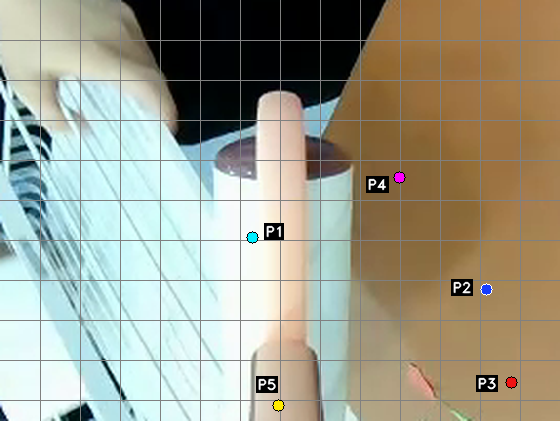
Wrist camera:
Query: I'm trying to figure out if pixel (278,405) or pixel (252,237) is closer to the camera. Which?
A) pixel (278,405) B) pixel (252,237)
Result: A)
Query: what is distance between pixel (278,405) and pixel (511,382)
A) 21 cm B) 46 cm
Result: B)
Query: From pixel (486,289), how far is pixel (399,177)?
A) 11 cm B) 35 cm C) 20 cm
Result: A)
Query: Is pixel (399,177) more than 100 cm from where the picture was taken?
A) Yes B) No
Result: B)
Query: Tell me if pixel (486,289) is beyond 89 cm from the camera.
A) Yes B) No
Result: B)
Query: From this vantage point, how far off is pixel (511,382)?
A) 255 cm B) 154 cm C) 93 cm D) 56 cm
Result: D)
